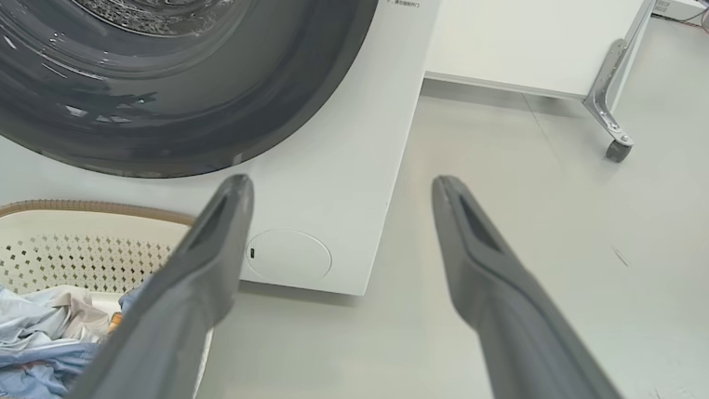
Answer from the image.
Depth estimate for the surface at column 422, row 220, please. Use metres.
0.801m from the camera.
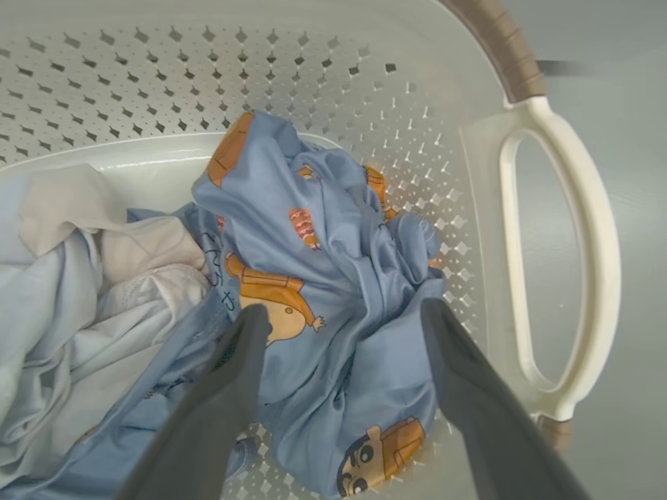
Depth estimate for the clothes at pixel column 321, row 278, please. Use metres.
0.158m from the camera.
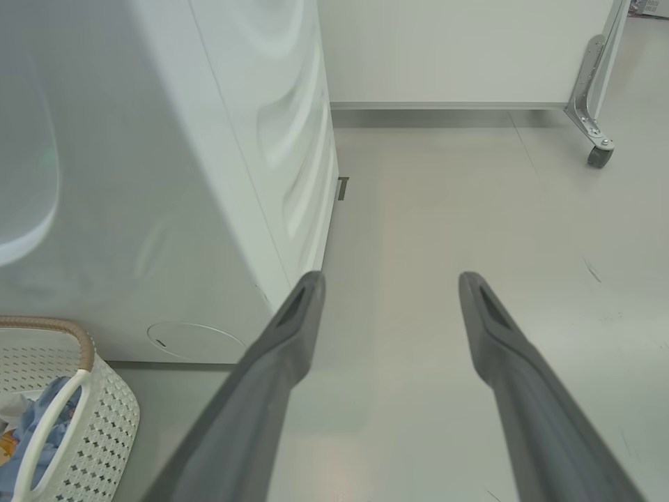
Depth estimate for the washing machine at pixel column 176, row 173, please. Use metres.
0.238m from the camera.
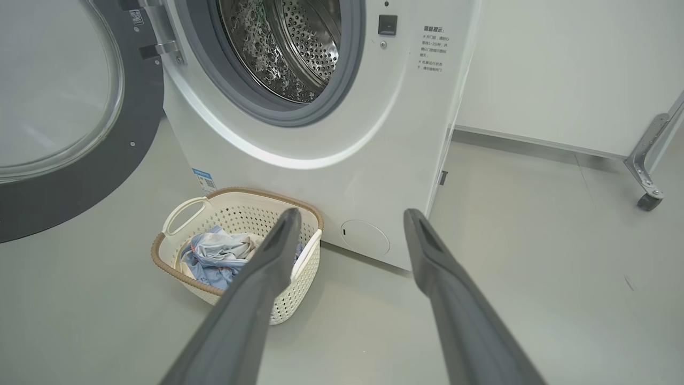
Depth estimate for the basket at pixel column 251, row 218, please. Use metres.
0.611m from the camera.
